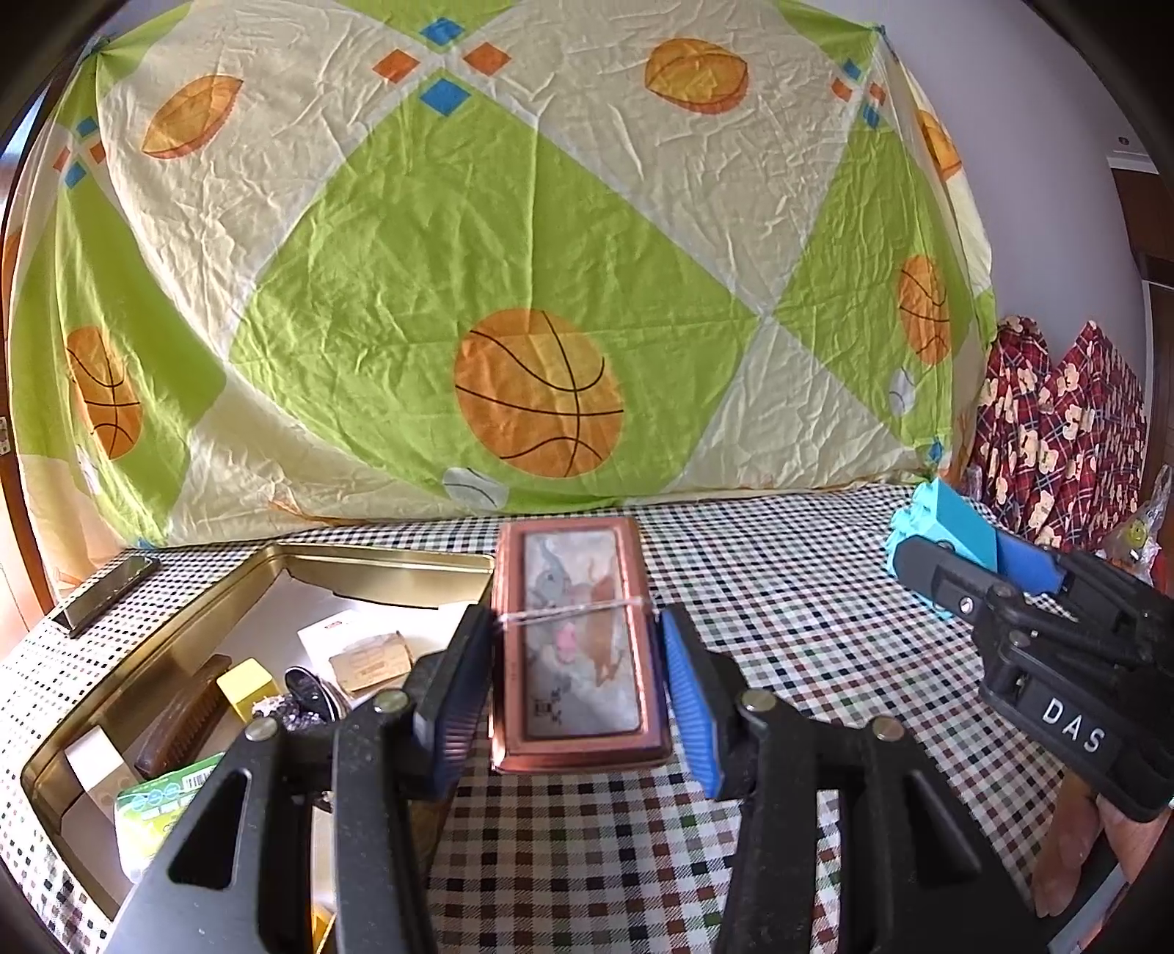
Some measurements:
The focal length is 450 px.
Is it the yellow block at [246, 687] or the open gold tin at [382, 562] that's closer to the camera? -> yellow block
which is deeper the basketball-print sheet at [514, 257] or the copper-pink rectangular case at [577, 588] -> basketball-print sheet
Tell me the width of the copper-pink rectangular case at [577, 588] in the real world. (Unit: millimetres) Digits only. -> 38
